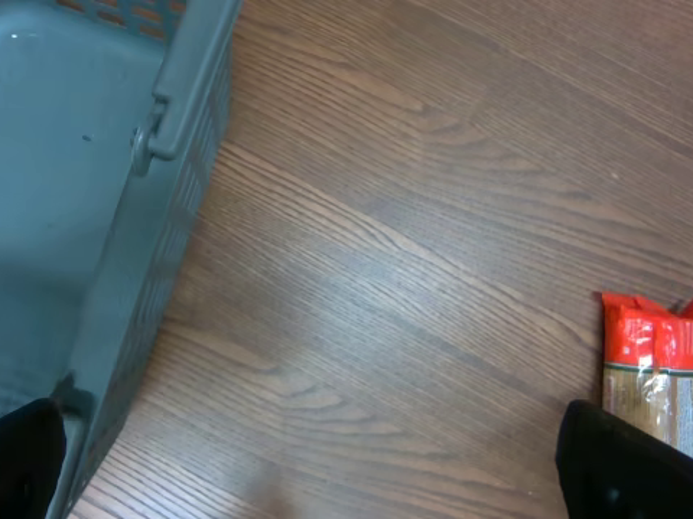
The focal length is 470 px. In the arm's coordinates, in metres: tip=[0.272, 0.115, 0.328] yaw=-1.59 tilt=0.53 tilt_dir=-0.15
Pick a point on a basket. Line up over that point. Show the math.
Basket: pixel (33, 113)
Going straight down, the gripper lands at: (274, 321)
Gap right in the image ≈ -0.217 m
Gap up in the image ≈ 0.183 m
Image right, in the arm's axes = (cos(yaw), sin(yaw)) = (cos(-1.59), sin(-1.59)) = (-0.019, -1.000)
Image up, in the arm's axes = (-sin(yaw), cos(yaw)) = (1.000, -0.019)
Move = gap right × image right + gap up × image up = -0.217 × (-0.019, -1.000) + 0.183 × (1.000, -0.019) = (0.187, 0.214) m
New position = tip + move = (0.272, 0.115) + (0.187, 0.214) = (0.459, 0.329) m
Length of the move = √(0.187² + 0.214²) = 0.284 m
Already lined up (within 0.02 m)? 0.284 ≥ 0.02, so no
